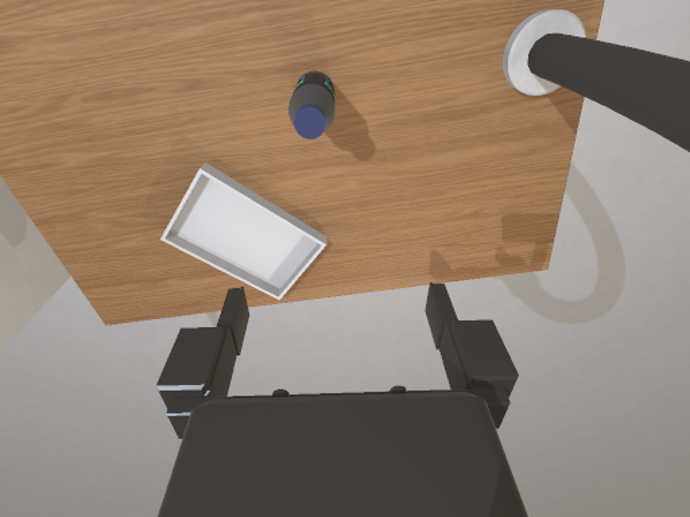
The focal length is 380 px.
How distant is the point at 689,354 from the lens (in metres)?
2.158

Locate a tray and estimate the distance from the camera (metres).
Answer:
[243,233], 0.591 metres

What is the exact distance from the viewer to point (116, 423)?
7.801ft

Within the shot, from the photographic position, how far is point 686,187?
155.3 centimetres

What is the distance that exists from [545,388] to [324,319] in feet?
4.790

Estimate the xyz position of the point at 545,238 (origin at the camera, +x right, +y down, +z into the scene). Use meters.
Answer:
(0.327, -0.032, 0.616)

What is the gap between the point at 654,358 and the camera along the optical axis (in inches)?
85.39

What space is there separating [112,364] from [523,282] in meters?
2.193

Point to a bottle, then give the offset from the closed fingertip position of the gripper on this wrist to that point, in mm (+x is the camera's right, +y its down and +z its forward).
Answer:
[313,105], offset (-27, -162, 195)

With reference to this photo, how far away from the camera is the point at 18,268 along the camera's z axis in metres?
0.754

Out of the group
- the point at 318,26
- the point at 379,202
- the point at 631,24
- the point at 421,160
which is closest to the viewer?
the point at 318,26

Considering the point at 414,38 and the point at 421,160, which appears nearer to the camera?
the point at 414,38

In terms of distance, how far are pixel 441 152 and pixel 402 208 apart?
0.321ft

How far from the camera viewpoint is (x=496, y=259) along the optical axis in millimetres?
637

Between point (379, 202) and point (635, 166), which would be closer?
point (379, 202)

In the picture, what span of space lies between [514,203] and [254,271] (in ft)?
1.405

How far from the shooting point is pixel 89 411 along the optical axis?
2298 mm

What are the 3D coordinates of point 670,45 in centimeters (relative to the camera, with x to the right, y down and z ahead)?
(107.9, -70.8, 125.1)

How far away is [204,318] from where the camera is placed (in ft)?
6.198
